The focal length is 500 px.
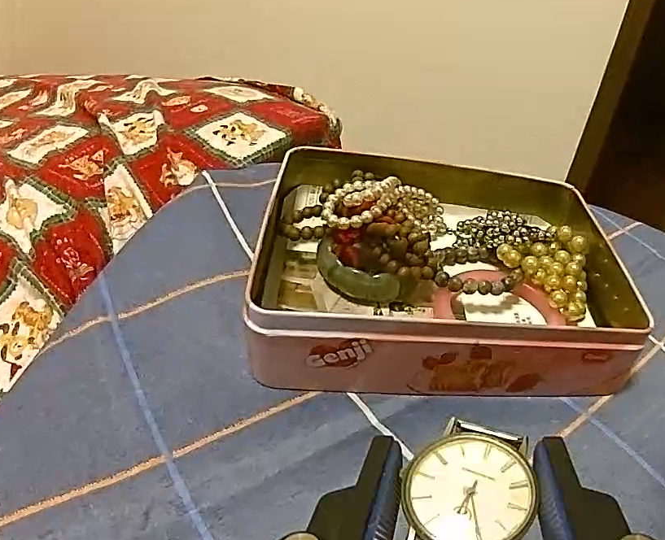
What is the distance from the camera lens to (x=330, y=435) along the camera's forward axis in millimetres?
212

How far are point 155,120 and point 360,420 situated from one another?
1.184 ft

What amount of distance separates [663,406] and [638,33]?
124.2 cm

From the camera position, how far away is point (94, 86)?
632 mm

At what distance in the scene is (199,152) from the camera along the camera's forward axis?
0.434m

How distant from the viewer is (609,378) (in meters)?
0.223

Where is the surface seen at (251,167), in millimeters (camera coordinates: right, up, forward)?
(-65, 80, 383)

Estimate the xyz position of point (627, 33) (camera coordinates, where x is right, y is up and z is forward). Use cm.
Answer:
(72.9, 66.0, 105.4)

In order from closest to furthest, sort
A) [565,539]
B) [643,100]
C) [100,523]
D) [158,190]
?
[565,539]
[100,523]
[158,190]
[643,100]

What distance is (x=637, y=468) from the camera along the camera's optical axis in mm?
193

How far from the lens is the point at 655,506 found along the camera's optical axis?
176mm

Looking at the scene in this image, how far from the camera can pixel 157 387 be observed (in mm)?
222

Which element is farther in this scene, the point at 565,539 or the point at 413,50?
the point at 413,50

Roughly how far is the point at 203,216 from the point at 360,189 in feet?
0.353

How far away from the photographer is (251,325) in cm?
21.0

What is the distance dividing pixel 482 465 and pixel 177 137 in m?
0.426

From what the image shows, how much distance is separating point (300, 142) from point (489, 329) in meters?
0.364

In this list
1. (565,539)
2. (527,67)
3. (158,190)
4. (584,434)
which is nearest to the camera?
(565,539)

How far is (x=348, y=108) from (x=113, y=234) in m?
1.236

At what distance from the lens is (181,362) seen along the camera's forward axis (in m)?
0.236

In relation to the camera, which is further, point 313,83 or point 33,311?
point 313,83

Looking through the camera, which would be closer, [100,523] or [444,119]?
[100,523]

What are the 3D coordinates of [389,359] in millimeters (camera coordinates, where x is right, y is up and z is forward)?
(25, -39, 217)
